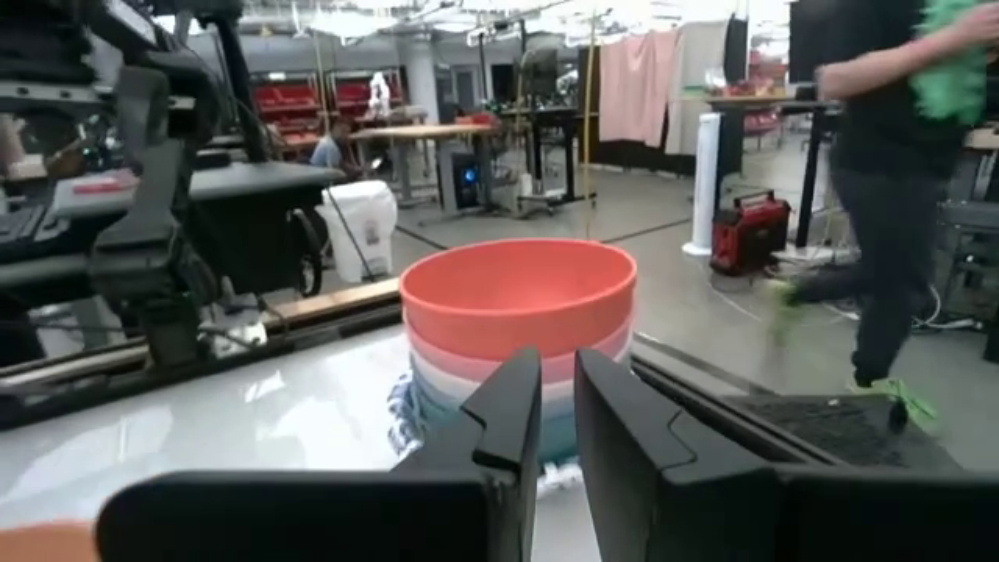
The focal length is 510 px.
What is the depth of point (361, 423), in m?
0.444
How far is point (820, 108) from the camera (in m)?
2.408
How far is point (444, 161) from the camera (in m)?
3.854
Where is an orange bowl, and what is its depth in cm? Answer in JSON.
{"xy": [504, 295], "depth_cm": 41.8}
